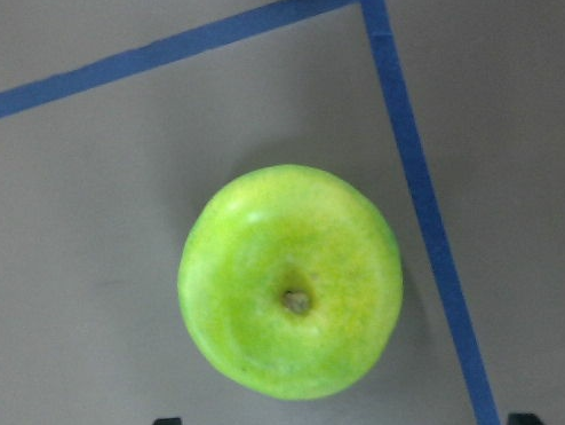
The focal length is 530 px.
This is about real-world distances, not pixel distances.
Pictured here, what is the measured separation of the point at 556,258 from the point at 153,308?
7.07 inches

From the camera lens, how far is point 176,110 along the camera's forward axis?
0.749ft

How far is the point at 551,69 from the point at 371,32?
76mm

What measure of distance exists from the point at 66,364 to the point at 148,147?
107 millimetres

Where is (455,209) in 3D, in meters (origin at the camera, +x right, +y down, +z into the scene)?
(0.075, -0.001, 0.227)

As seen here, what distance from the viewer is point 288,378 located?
0.197 meters

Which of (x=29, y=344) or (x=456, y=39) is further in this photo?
(x=29, y=344)

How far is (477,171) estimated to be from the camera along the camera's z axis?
22.5 cm

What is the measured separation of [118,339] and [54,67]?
12.1cm

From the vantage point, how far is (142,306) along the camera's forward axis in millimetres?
239

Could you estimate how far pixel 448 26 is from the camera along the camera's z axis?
8.64 inches

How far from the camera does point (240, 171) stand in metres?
0.230

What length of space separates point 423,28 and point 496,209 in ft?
0.269

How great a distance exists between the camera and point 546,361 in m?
0.233

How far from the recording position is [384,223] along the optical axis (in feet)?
0.661

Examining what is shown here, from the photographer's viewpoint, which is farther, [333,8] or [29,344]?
[29,344]

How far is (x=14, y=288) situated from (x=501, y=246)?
0.712 feet

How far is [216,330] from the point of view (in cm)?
19.7

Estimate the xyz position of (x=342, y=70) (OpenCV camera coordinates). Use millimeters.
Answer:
(25, -59, 223)

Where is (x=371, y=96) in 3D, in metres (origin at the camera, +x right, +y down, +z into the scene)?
(0.037, -0.048, 0.224)
